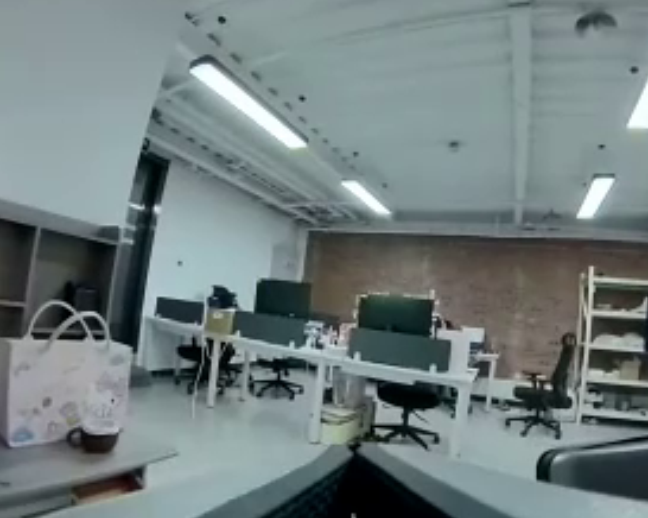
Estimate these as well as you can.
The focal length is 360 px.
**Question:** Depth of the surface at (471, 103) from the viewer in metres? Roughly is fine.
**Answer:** Looks like 2.6 meters.

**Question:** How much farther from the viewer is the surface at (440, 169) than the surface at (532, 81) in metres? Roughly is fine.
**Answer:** 1.8 meters, approximately.

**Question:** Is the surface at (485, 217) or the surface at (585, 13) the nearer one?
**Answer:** The surface at (585, 13) sits closer.

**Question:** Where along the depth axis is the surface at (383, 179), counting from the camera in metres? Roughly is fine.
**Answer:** About 4.6 meters.

